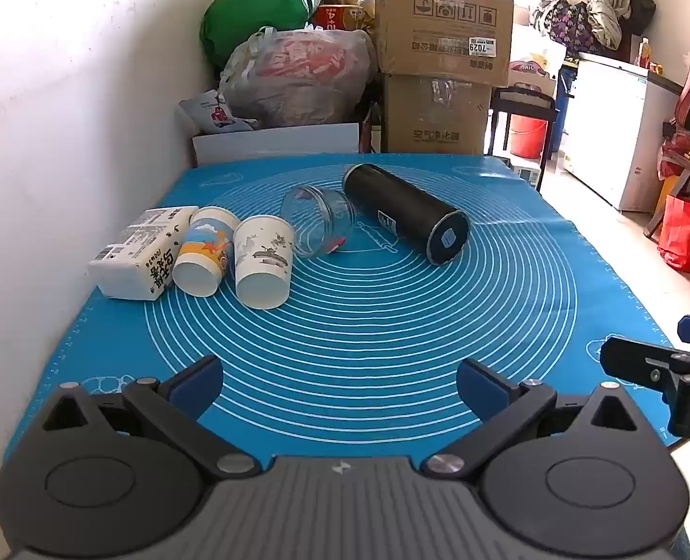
Quick one: how much further out is pixel 591,113 than pixel 305,209 in inches? 48 inches
Quick one: how much further out is pixel 597,136 than pixel 555,369 in inches? 52 inches
Please report the distance between the lens and pixel 494,196. Measure in inches. 22 inches
